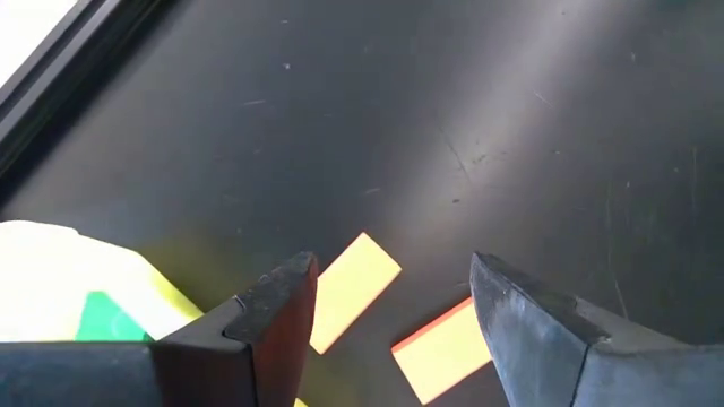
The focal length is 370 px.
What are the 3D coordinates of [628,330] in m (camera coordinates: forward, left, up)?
(0.063, -0.046, -0.021)

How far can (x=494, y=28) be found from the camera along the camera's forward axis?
22.8cm

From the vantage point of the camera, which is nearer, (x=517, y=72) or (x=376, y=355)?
(x=376, y=355)

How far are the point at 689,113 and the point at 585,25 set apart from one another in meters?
0.084

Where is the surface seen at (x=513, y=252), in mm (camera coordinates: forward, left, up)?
(209, -85, -26)

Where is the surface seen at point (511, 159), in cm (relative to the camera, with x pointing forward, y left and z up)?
(21.6, -8.7, 2.8)

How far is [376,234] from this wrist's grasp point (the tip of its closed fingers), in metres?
0.097

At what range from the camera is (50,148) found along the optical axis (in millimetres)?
206

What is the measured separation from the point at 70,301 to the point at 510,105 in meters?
0.242

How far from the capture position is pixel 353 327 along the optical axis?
19.9cm

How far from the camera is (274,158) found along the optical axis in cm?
21.1

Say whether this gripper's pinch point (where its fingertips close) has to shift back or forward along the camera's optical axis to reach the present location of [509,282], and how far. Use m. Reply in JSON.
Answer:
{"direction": "back", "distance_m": 0.025}

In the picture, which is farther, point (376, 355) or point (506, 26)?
point (506, 26)

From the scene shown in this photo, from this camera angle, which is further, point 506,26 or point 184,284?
point 506,26

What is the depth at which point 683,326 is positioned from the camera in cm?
20.7

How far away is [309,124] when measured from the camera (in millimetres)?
214

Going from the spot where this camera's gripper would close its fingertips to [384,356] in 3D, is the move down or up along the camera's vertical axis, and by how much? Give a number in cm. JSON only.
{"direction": "down", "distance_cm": 6.2}

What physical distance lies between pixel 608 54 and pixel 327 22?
0.177 metres

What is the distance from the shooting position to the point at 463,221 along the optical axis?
21.0 centimetres

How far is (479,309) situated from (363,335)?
11.3 cm

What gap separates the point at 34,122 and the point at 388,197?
7.90 inches

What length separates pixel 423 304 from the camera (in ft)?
0.665

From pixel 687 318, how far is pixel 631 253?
0.154ft

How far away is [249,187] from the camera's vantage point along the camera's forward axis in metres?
0.208

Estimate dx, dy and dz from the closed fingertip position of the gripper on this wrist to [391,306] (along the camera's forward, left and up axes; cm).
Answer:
(9.2, -0.5, -3.6)
